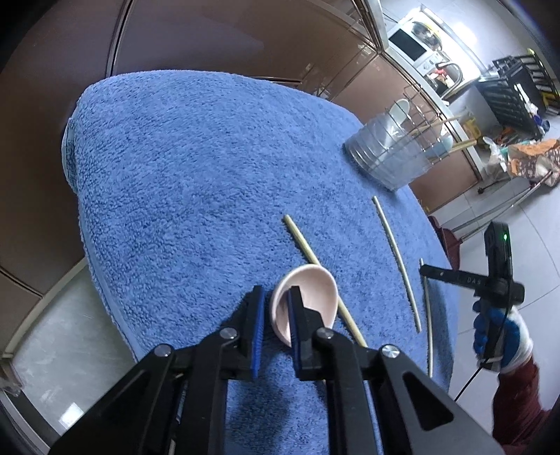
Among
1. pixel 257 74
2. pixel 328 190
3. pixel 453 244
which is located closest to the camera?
pixel 328 190

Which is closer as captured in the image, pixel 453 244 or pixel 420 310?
pixel 420 310

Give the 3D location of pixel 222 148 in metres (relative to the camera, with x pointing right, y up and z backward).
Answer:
(-0.045, 0.071, -0.161)

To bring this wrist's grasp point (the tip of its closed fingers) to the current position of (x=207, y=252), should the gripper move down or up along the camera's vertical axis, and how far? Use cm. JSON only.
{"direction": "up", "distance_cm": 2.5}

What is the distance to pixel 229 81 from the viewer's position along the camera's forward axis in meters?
0.22

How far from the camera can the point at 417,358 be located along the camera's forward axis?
186 mm

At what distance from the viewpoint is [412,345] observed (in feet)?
0.62

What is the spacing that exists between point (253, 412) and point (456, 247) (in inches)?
43.17

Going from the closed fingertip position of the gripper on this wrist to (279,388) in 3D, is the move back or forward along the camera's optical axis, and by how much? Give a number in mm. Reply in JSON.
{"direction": "back", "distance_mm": 28}

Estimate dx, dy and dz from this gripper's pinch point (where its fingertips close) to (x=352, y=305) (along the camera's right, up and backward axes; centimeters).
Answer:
(6.3, -2.3, -3.4)

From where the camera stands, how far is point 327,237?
0.599ft

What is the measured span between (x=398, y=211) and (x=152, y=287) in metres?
0.36

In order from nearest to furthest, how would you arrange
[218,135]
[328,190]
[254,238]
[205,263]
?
1. [205,263]
2. [254,238]
3. [218,135]
4. [328,190]

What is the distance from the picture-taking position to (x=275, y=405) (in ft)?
0.31

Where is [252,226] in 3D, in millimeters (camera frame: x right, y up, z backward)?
(-17, 6, -145)

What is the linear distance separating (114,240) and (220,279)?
0.06m

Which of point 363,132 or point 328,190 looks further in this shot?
point 363,132

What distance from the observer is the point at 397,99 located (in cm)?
83.1

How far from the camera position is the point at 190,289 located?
4.10 inches

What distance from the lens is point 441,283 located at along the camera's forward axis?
333 millimetres

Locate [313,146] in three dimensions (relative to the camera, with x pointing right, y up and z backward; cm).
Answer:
(4.5, 11.1, -24.9)

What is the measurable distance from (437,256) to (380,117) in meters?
0.33

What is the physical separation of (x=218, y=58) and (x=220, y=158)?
0.23 m

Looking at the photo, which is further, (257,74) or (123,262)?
(257,74)

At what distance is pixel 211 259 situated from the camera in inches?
4.68

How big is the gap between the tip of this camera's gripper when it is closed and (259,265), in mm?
19

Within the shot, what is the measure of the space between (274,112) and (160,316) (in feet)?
0.83
